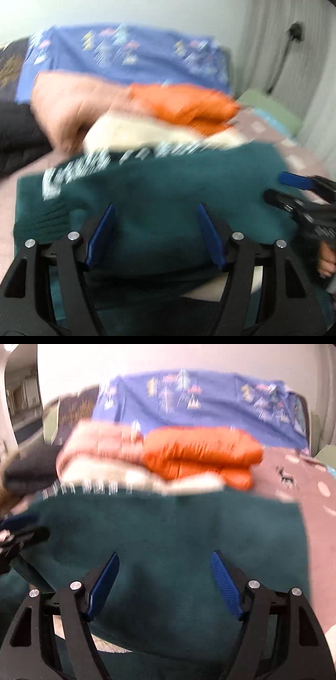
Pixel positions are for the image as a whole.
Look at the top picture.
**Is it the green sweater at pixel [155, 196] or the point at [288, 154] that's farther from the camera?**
The point at [288, 154], I'd say.

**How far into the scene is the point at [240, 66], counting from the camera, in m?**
The depth is 1.214m.

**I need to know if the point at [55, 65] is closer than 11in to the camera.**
No.

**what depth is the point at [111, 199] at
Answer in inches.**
Roughly 4.6in.

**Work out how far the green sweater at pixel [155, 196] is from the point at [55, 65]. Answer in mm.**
The distance is about 958mm.

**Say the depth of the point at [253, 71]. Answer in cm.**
Maybe 110.0cm.

